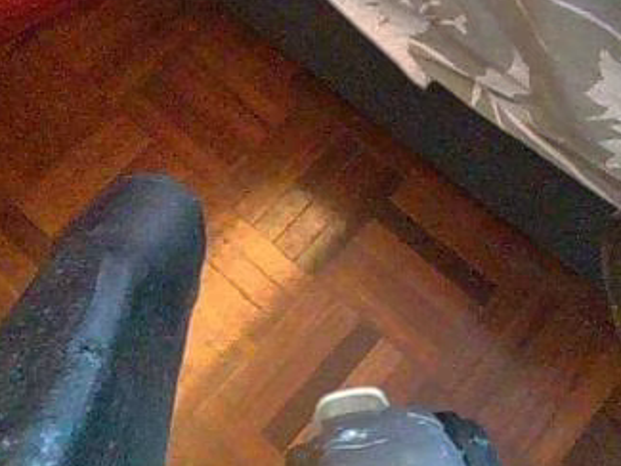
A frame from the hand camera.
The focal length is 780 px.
> Estimate the true distance between the point at (171, 256) and the parquet floor @ (268, 224). Measure in centimeters. Use a full sentence.
Going straight from the point at (171, 256) to the parquet floor @ (268, 224) covers 61 centimeters.
> depth of the parquet floor @ (268, 224)
Measure in centimeters. Use a full sentence.
The picture puts the parquet floor @ (268, 224) at a depth of 69 centimeters.
> Can you tell me which is farther away, the point at (171, 256) or the point at (396, 386)? Use a full sentence.
Between the point at (171, 256) and the point at (396, 386), the one lying at greater depth is the point at (396, 386).
> Could you tell me how far apart the point at (142, 94) and the point at (195, 67) really are? Measure in centimeters. Use a full sentence.
Taking depth into account, the point at (142, 94) and the point at (195, 67) are 6 centimeters apart.
